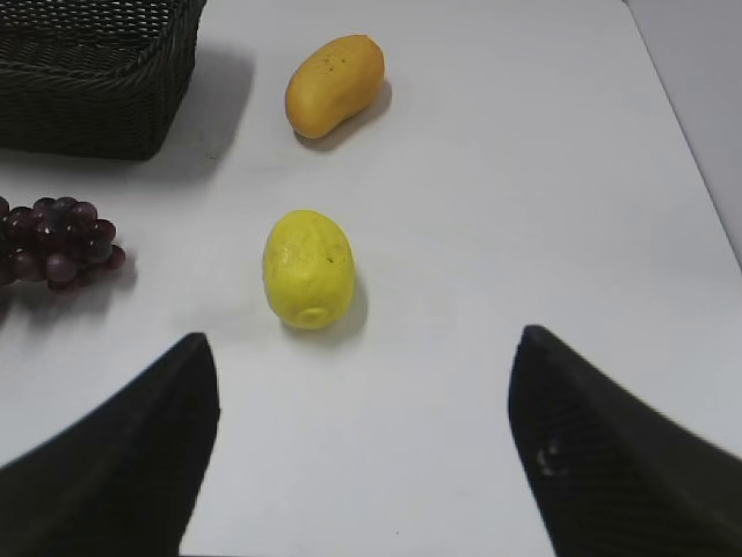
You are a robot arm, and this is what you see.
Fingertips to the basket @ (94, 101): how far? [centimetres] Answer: 37 centimetres.
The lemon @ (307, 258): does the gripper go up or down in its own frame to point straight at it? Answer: Shift down.
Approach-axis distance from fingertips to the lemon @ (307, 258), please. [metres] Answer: About 0.22 metres.
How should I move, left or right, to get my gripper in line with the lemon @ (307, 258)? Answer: Left, as far as I can tell.
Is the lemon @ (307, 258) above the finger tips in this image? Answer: Yes.
